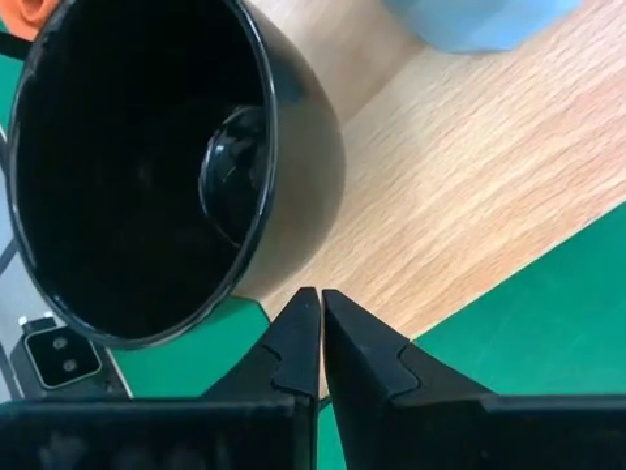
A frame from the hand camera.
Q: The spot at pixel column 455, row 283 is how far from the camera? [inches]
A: 6.4 in.
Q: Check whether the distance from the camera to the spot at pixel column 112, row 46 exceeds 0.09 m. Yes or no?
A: Yes
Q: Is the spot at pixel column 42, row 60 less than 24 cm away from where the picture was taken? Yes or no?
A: Yes
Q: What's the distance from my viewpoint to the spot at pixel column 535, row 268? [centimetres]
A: Roughly 19.0 cm.
